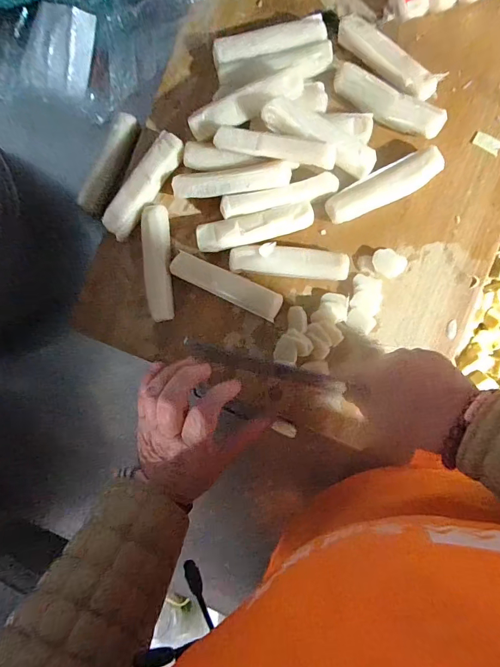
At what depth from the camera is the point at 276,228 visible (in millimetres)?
428

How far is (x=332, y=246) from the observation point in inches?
17.56

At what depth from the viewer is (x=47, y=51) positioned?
1.660ft

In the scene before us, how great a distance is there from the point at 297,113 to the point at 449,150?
178mm

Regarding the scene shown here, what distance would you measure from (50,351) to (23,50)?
1.379ft

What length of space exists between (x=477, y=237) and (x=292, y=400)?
0.27 m

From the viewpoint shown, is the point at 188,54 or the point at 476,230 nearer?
the point at 476,230

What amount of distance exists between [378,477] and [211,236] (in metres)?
0.32

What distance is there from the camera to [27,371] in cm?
60.5

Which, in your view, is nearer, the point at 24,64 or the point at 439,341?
the point at 439,341

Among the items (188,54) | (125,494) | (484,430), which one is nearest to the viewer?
(484,430)

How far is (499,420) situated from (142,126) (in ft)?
1.61

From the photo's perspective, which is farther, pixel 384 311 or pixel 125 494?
pixel 384 311

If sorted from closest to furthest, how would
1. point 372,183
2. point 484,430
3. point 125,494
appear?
point 484,430 < point 125,494 < point 372,183

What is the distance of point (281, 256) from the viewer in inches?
16.79

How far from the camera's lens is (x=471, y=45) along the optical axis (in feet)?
1.41

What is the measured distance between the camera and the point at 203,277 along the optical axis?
440mm

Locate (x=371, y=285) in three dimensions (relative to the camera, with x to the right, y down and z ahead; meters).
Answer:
(0.135, -0.054, 0.431)

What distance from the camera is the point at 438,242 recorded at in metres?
0.43

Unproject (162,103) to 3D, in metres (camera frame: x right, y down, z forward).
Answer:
(-0.107, -0.279, 0.471)

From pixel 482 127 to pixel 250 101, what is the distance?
25.6 centimetres

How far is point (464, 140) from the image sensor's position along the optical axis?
0.43 m

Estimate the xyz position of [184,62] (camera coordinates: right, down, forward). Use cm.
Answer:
(-7.9, -32.6, 46.7)
